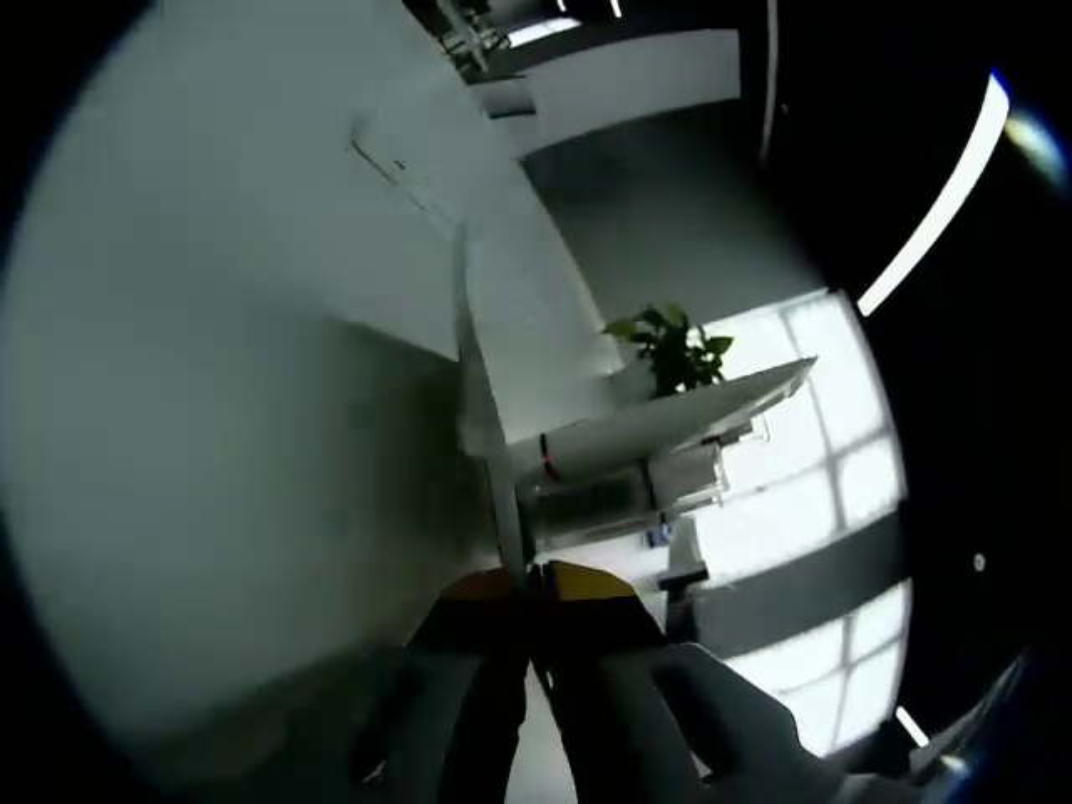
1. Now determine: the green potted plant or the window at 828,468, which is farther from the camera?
The window.
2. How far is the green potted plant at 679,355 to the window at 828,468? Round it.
1.99 m.
